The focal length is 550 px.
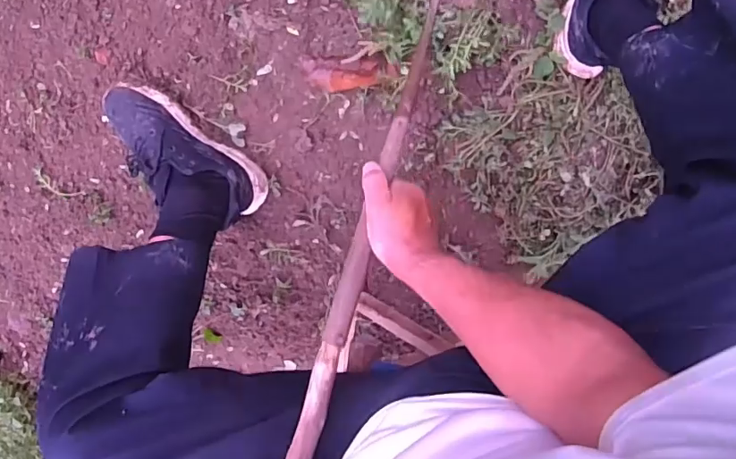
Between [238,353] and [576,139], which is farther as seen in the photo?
[238,353]

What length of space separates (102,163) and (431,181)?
51.1 centimetres

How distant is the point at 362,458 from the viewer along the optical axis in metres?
0.41

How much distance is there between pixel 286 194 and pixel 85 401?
44.0 cm

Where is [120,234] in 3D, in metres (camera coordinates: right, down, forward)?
(-0.399, 0.007, 0.825)

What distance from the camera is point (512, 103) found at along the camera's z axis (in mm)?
727

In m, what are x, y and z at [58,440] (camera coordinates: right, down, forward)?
(-0.279, 0.193, 0.414)

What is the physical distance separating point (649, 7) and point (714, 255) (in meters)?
0.38

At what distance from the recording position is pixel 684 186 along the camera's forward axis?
377 millimetres

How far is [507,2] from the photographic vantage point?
657 mm

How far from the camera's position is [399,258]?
518 mm

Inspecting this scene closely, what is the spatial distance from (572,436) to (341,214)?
0.53 meters

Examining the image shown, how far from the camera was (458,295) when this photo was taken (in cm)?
46.2

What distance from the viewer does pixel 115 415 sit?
45.1 centimetres

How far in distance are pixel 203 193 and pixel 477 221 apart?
1.312 ft

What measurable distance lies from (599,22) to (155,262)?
0.60m

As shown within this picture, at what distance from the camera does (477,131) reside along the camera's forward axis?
2.457ft

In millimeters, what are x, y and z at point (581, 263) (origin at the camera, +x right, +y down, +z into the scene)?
(198, 30, 482)

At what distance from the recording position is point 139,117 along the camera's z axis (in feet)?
2.23
